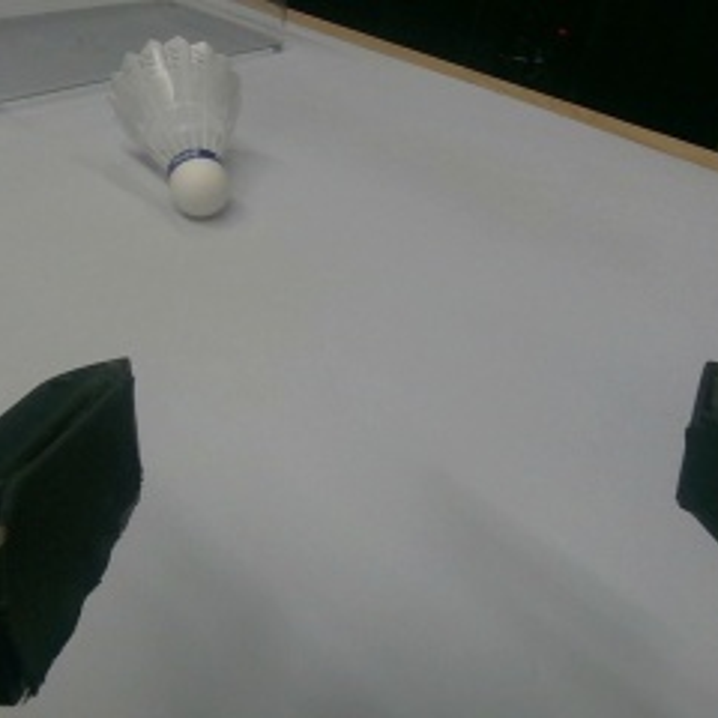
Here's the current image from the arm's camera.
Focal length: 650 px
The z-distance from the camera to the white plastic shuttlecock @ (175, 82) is 29 cm.
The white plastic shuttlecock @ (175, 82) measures 5 cm across.
